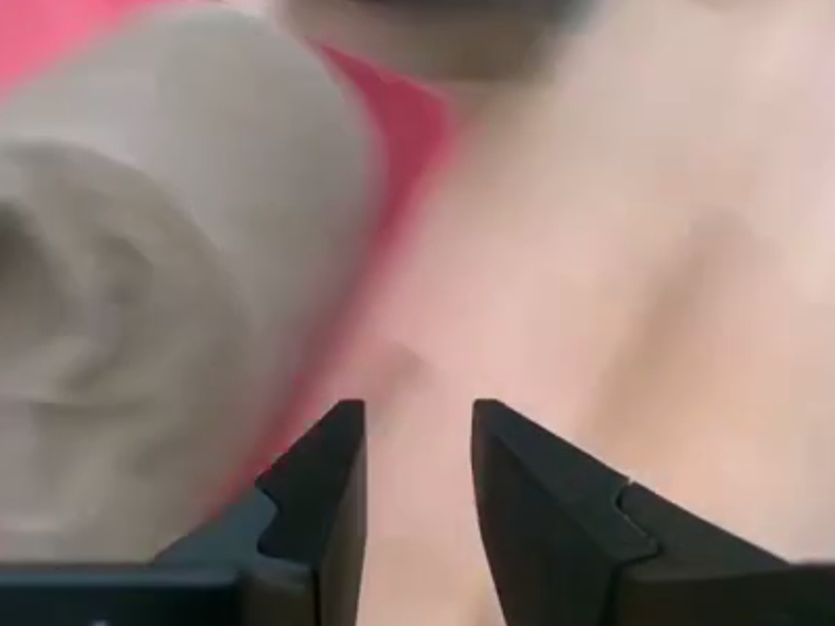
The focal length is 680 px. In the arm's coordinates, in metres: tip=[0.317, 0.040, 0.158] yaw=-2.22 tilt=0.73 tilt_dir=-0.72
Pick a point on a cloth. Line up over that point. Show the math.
Cloth: pixel (51, 272)
Going straight down, the gripper lands at: (364, 523)
Error right in the picture ≈ -0.098 m
Error up in the picture ≈ 0.065 m
Picture right, in the arm's axes = (cos(yaw), sin(yaw)) = (cos(-2.22), sin(-2.22)) = (-0.605, -0.797)
Picture up, in the arm's axes = (-sin(yaw), cos(yaw)) = (0.797, -0.605)
Move = error right × picture right + error up × picture up = -0.098 × (-0.605, -0.797) + 0.065 × (0.797, -0.605) = (0.111, 0.039) m
Target = tip + move = (0.317, 0.040) + (0.111, 0.039) = (0.428, 0.079) m
Distance to move = √(0.111² + 0.039²) = 0.118 m
Lined up before moving (within 0.02 m)? 0.118 ≥ 0.02, so no
